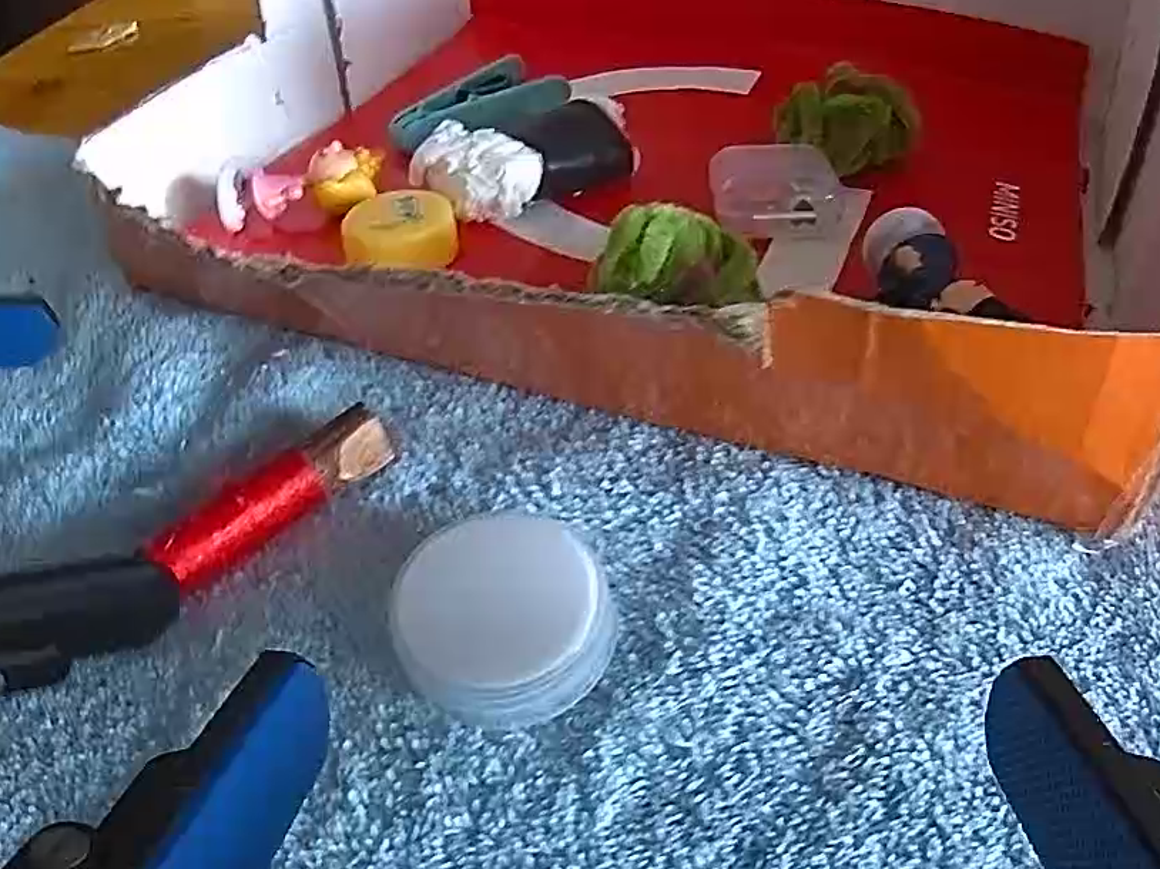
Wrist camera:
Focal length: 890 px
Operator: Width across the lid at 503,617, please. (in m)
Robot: 0.035 m
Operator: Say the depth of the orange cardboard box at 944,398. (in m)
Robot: 0.130 m
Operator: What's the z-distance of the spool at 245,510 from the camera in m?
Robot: 0.154 m
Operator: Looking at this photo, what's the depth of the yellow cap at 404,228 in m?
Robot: 0.197 m
